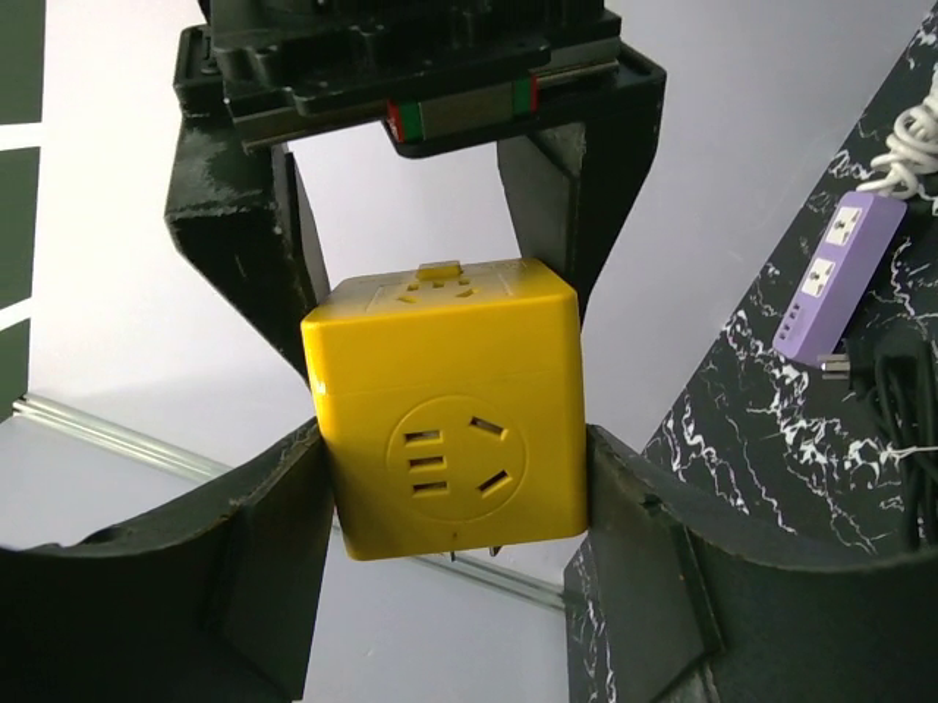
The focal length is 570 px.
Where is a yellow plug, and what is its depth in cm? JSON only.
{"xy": [444, 365], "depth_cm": 11.9}
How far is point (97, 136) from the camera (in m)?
0.710
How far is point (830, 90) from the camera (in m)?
0.624
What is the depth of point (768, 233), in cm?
69.9
